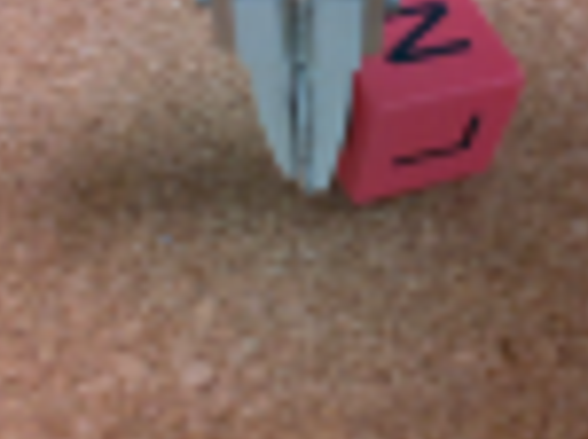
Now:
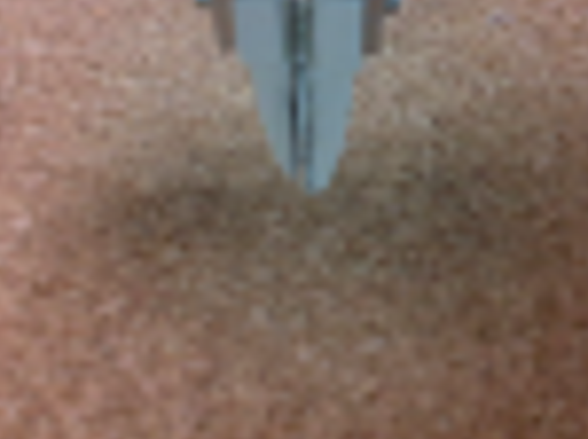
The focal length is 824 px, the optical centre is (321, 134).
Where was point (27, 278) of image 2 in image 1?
out of view
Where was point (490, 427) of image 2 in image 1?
out of view
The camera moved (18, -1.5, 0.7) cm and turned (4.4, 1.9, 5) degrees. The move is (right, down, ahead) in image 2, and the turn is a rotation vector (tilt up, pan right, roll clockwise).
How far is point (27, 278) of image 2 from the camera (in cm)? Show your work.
In image 1: out of view, so can't triangulate
Depth ≈ 18.9 cm
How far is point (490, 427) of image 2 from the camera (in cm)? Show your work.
In image 1: out of view, so can't triangulate
Depth ≈ 16.1 cm
